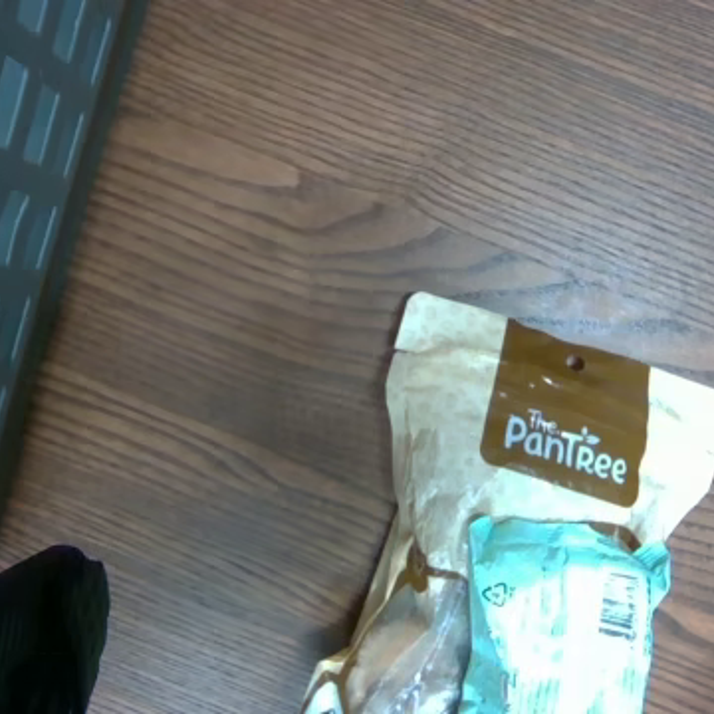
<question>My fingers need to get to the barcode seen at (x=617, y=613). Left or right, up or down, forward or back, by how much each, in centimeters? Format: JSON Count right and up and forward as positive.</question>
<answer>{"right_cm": 7.8, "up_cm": -11.6, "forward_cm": 10.0}</answer>
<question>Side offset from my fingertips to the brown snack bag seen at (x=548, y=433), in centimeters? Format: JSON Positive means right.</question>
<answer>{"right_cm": 5.7}</answer>
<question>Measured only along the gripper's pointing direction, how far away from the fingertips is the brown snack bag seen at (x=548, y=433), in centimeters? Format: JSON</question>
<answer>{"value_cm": 14.8}</answer>
